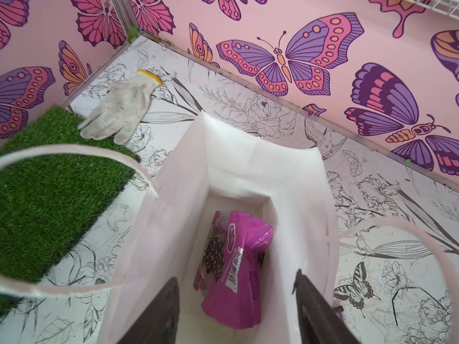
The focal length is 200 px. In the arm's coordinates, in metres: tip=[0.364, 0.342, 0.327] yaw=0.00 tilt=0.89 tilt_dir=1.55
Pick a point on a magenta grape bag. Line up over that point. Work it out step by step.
Magenta grape bag: at (227, 280)
Spot straight below the gripper: (234, 278)
Gap right in the image ~ -0.009 m
Gap up in the image ~ -0.002 m
Image right, in the arm's axes = (cos(yaw), sin(yaw)) = (cos(0.00), sin(0.00)) = (1.000, 0.000)
Image up, in the arm's axes = (-sin(yaw), cos(yaw)) = (0.000, 1.000)
Move = gap right * image right + gap up * image up = -0.009 * (1.000, 0.000) + (-0.002) * (0.000, 1.000) = (-0.009, -0.002) m
Goal = tip + move = (0.364, 0.342) + (-0.009, -0.002) = (0.355, 0.340) m
Length of the move = sqrt((-0.009)**2 + (-0.002)**2) = 0.009 m
Lined up to begin with (within 0.02 m)? 0.009 < 0.02, so yes
